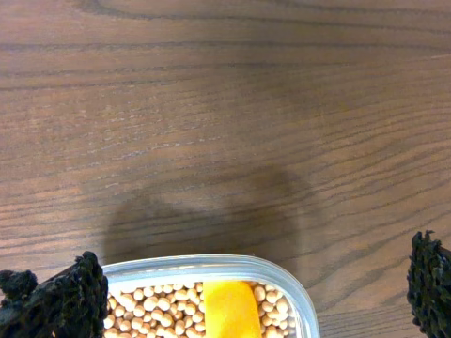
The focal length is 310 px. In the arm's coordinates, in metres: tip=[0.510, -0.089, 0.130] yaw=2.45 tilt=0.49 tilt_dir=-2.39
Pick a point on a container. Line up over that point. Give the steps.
Container: at (197, 268)
Spot straight below the gripper: (236, 223)
Error right in the picture: about -0.023 m
Error up in the picture: about -0.015 m
Picture right, in the arm's axes = (cos(yaw), sin(yaw)) = (cos(2.45), sin(2.45)) = (-0.770, 0.638)
Picture up, in the arm's axes = (-sin(yaw), cos(yaw)) = (-0.638, -0.770)
Move = error right * picture right + error up * picture up = -0.023 * (-0.770, 0.638) + (-0.015) * (-0.638, -0.770) = (0.027, -0.003) m
Goal = tip + move = (0.510, -0.089) + (0.027, -0.003) = (0.537, -0.092) m
Length of the move = sqrt(0.027^2 + (-0.003)^2) = 0.027 m
Lined up before moving (within 0.02 m)? 0.027 >= 0.02, so no
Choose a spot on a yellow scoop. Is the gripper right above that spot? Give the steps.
Yellow scoop: at (230, 305)
Spot straight below the gripper: (236, 223)
Error right in the picture: about -0.004 m
Error up in the picture: about -0.039 m
Picture right, in the arm's axes = (cos(yaw), sin(yaw)) = (cos(2.45), sin(2.45)) = (-0.770, 0.638)
Picture up, in the arm's axes = (-sin(yaw), cos(yaw)) = (-0.638, -0.770)
Move = error right * picture right + error up * picture up = -0.004 * (-0.770, 0.638) + (-0.039) * (-0.638, -0.770) = (0.028, 0.027) m
Goal = tip + move = (0.510, -0.089) + (0.028, 0.027) = (0.538, -0.062) m
Length of the move = sqrt(0.028^2 + 0.027^2) = 0.039 m
Lined up (within 0.02 m)? 0.039 >= 0.02, so no
